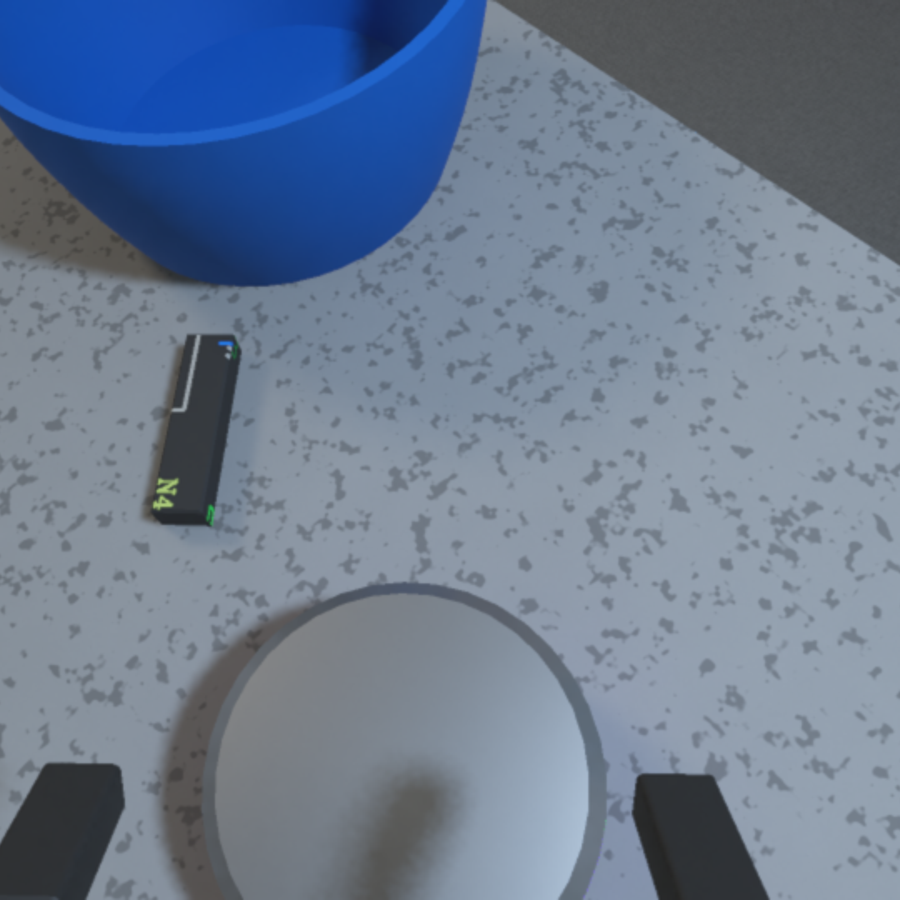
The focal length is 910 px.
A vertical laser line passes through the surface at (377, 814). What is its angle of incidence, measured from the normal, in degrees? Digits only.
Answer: 0
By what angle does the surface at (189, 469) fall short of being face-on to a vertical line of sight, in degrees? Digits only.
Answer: 0
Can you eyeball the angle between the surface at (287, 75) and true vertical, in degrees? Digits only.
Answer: 90
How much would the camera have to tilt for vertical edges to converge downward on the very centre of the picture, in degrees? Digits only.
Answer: 27
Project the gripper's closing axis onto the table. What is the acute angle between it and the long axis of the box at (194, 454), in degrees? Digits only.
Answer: 87
